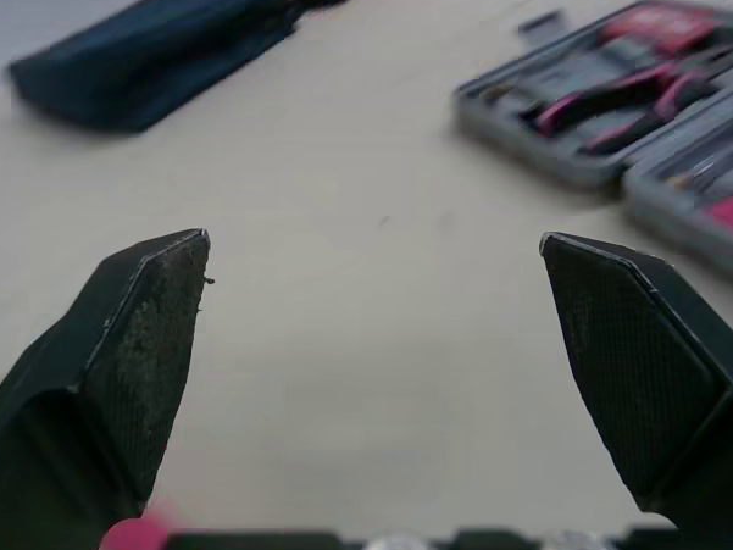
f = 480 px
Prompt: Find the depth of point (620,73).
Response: 33.0 centimeters.

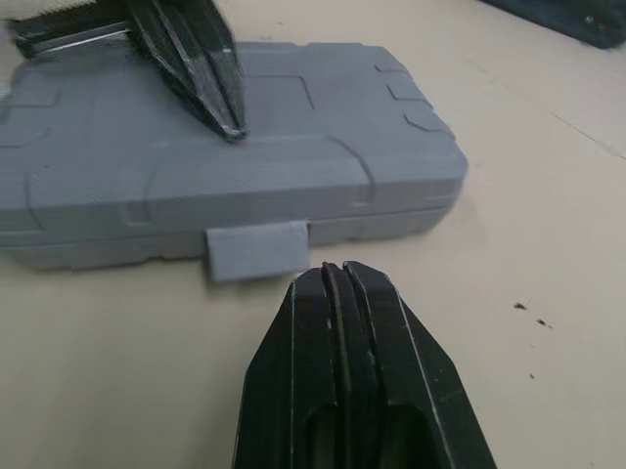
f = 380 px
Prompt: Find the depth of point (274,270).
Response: 14.8 centimeters.

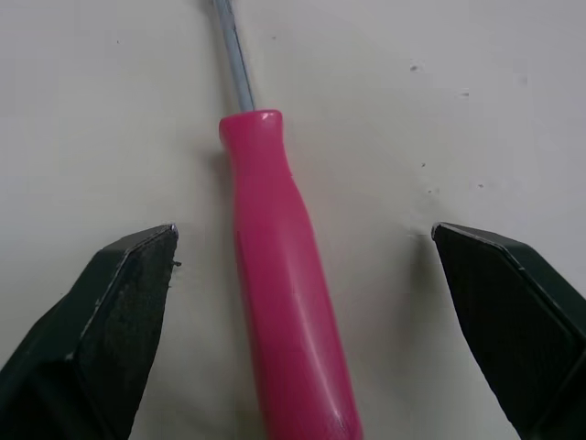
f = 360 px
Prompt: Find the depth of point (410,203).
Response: 11.5 centimeters.

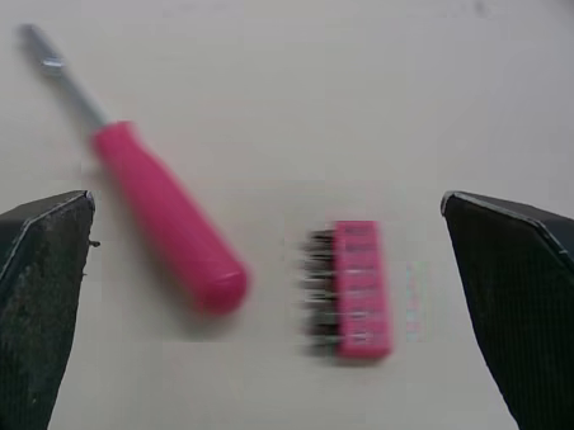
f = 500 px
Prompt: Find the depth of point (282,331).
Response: 17.3 centimeters.

